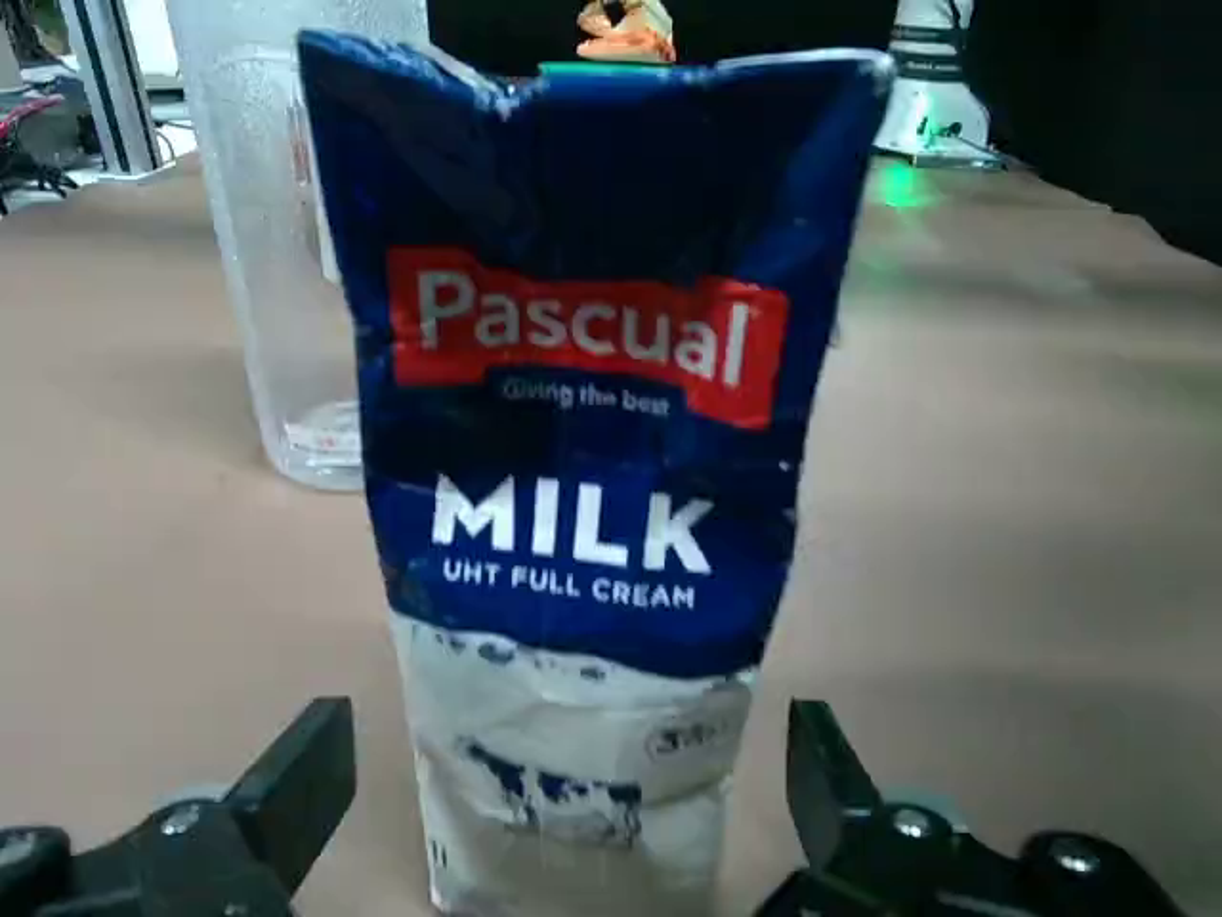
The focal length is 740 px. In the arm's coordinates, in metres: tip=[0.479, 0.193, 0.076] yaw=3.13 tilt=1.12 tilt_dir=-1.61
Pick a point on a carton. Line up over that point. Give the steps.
Carton: at (583, 480)
Spot straight below the gripper: (571, 897)
Offset right in the image ≈ 0.001 m
Offset up in the image ≈ -0.009 m (measured in the arm's xy plane; from this camera angle, the point appears above the landing spot)
Image right, in the arm's axes = (cos(yaw), sin(yaw)) = (cos(3.13), sin(3.13)) = (-1.000, 0.012)
Image up, in the arm's axes = (-sin(yaw), cos(yaw)) = (-0.012, -1.000)
Move = offset right × image right + offset up × image up = 0.001 × (-1.000, 0.012) + (-0.009) × (-0.012, -1.000) = (-0.001, 0.009) m
Target = tip + move = (0.479, 0.193) + (-0.001, 0.009) = (0.478, 0.202) m
Length of the move = √((-0.001)² + 0.009²) = 0.009 m
Lined up before moving (within 0.02 m)? 0.009 < 0.02, so yes
